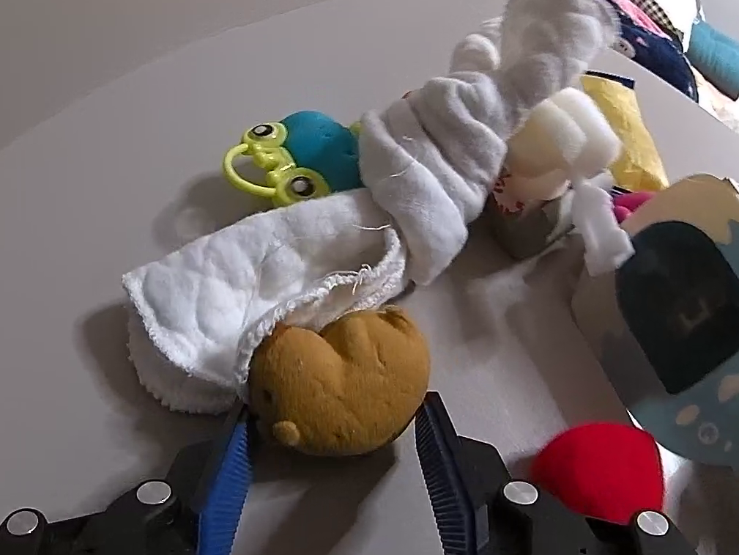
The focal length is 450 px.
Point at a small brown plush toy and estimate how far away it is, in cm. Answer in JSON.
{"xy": [338, 353], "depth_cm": 11.5}
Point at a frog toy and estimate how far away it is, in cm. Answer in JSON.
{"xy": [302, 155], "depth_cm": 16.1}
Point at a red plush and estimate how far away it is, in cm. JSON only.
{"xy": [602, 470], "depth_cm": 10.8}
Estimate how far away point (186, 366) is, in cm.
11.8
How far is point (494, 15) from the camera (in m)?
0.36
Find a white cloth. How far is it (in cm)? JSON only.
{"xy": [338, 257], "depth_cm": 13.6}
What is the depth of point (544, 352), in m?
0.15
